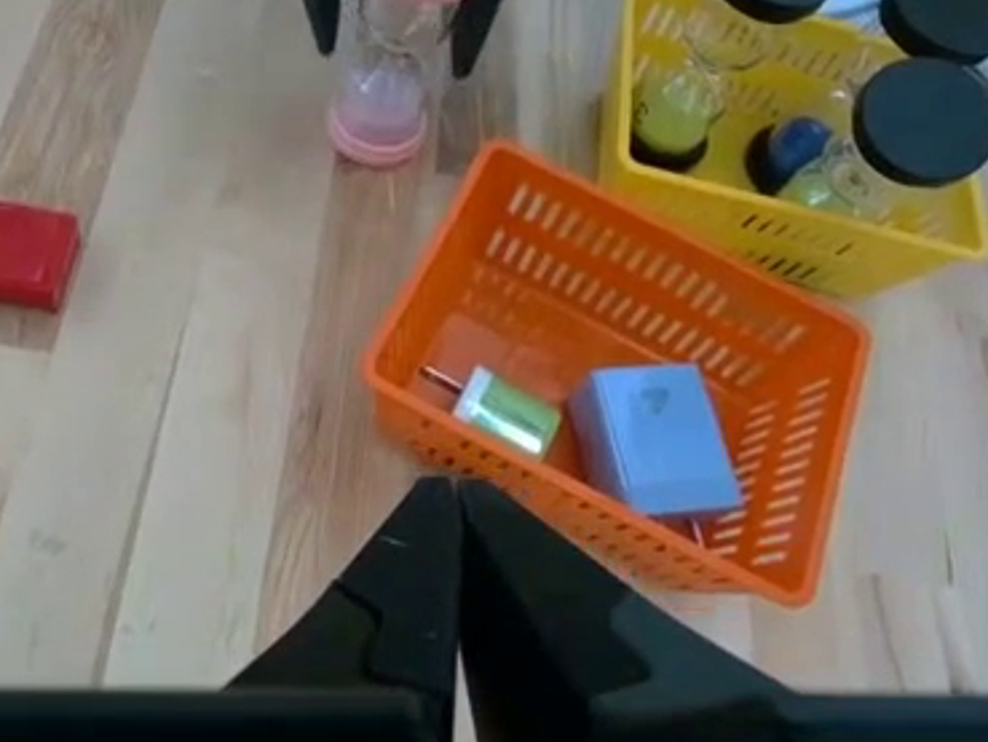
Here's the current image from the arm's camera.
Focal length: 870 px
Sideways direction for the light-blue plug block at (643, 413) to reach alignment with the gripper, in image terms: left.
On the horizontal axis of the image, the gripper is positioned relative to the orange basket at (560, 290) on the left.
